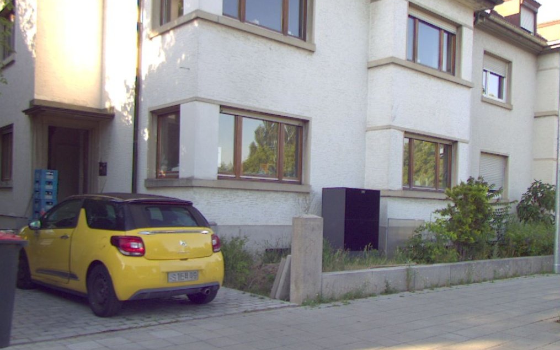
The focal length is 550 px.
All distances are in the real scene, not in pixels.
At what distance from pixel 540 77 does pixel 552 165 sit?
2984 millimetres

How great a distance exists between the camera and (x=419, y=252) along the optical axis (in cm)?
1103

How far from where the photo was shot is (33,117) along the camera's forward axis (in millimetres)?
12438

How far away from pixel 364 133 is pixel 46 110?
736cm

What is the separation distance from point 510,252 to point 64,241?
11.4 meters

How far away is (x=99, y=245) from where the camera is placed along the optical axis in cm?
650

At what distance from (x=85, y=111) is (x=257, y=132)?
17.3 ft

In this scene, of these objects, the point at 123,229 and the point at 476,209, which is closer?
the point at 123,229

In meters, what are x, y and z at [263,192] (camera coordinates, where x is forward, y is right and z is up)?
(11.19, -0.34, -0.35)

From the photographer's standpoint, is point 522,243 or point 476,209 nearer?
point 476,209

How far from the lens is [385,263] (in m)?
9.38

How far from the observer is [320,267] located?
7957mm

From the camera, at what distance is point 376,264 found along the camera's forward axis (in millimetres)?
9316

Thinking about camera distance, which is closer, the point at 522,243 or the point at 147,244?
the point at 147,244

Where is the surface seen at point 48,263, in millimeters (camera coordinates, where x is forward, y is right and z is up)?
(7434, -3203, -1175)

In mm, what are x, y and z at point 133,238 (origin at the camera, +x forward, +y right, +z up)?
(6425, -1742, -731)

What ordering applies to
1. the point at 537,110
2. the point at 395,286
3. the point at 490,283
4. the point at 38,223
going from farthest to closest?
the point at 537,110
the point at 490,283
the point at 395,286
the point at 38,223

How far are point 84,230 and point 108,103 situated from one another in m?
6.76

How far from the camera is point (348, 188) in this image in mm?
11468

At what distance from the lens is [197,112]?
401 inches

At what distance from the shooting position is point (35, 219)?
25.1ft

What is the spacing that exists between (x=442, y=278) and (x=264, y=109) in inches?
185

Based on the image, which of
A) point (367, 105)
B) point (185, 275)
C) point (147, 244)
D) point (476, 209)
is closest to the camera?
point (147, 244)
